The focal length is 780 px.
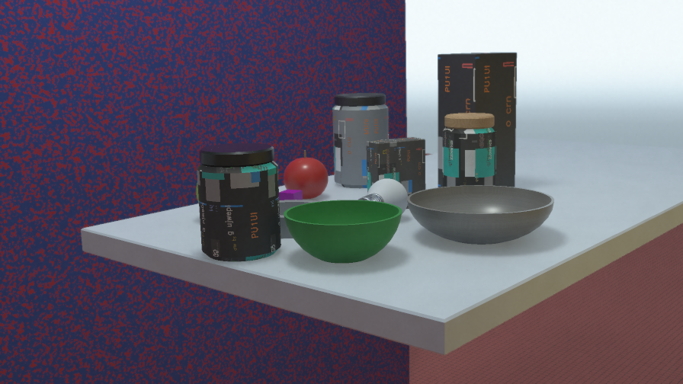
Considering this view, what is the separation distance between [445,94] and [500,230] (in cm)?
34.3

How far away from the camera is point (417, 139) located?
99.4 centimetres

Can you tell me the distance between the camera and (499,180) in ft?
3.52

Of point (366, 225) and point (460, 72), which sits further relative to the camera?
point (460, 72)

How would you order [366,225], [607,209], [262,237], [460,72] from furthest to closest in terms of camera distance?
[460,72] > [607,209] > [262,237] > [366,225]

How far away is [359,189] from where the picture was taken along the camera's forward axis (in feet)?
3.77

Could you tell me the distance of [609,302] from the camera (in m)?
2.65

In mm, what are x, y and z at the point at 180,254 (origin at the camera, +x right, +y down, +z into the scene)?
(-169, 66, 815)

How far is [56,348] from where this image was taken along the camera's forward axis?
126.0 centimetres

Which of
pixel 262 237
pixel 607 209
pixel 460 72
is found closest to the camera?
pixel 262 237

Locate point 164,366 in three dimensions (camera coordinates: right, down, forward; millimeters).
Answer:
(-326, 321, 1428)

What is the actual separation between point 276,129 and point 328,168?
7.30 inches

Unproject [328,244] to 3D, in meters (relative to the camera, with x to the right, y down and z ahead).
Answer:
(-0.013, 0.050, 0.733)

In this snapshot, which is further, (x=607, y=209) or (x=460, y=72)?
(x=460, y=72)

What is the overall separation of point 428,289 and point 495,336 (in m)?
1.77

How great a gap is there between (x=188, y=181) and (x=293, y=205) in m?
0.53

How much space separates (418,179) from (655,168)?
48.3cm

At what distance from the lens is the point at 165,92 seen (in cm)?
136.6

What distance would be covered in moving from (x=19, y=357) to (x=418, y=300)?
820 mm

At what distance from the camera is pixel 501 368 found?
2134 millimetres

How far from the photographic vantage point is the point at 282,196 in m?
1.01

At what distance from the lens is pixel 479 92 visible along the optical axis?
1029mm

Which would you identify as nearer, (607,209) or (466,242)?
(466,242)
